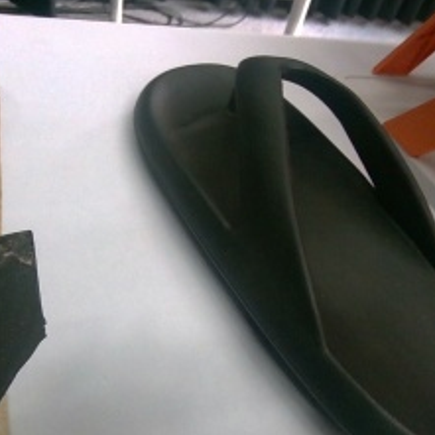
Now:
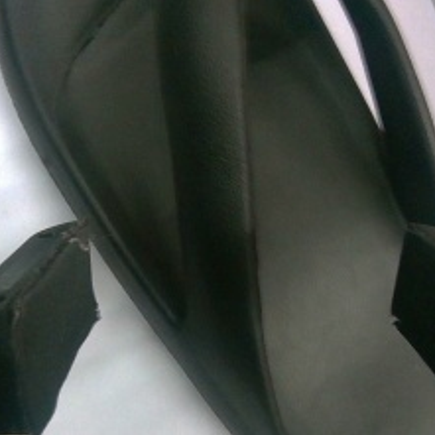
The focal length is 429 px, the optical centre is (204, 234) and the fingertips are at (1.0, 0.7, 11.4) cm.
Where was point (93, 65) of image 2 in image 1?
[184, 134]
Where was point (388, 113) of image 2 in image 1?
[376, 172]
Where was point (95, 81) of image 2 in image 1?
[186, 140]
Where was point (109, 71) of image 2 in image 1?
[196, 137]
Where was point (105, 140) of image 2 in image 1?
[190, 161]
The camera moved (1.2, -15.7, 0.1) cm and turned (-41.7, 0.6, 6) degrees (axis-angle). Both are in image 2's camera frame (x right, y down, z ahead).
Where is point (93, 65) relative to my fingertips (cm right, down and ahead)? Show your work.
Match in image 1: (184, 134)
Lens distortion: small
Without the rotation = (184, 134) rotated by (41.7, -0.6, -6) degrees = (122, -367)
Disparity in y = -367 - 65 = -432 px
Pixels from centre = -367 - 234 = -601 px
Depth = (focal length * move down - pixels from centre * move ahead) / disparity = (429 * (-15.7) - (-601) * 0.1) / (-432) = (-6735.3 - (-60.1)) / (-432) = -6675.2 / (-432) = 15.5 cm
Right of the camera = (x - centre x) * depth / focal length = (93 - 204) * 15.5 / 429 = -4.0 cm
Down from the camera = (y - centre y) * depth / focal length = (65 - 234) * 15.5 / 429 = -6.1 cm
Offset = (right, down, depth) - fingertips = (-4.0, -6.1, 15.5) - (1.0, 0.7, 11.4) = (-5.0, -6.8, 4.1) cm
Between the fingers? no
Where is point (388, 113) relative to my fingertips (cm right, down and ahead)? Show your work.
Match in image 1: (376, 172)
Lens distortion: small
Without the rotation = (376, 172) rotated by (41.7, -0.6, -6) degrees = (432, -309)
Disparity in y = -309 - 113 = -422 px
Pixels from centre = -309 - 234 = -543 px
Depth = (focal length * move down - pixels from centre * move ahead) / disparity = (429 * (-15.7) - (-543) * 0.1) / (-422) = (-6735.3 - (-54.3)) / (-422) = -6681 / (-422) = 15.8 cm
Right of the camera = (x - centre x) * depth / focal length = (388 - 204) * 15.8 / 429 = 6.8 cm
Down from the camera = (y - centre y) * depth / focal length = (113 - 234) * 15.8 / 429 = -4.5 cm
Offset = (right, down, depth) - fingertips = (6.8, -4.5, 15.8) - (1.0, 0.7, 11.4) = (5.8, -5.2, 4.4) cm
Between the fingers? no
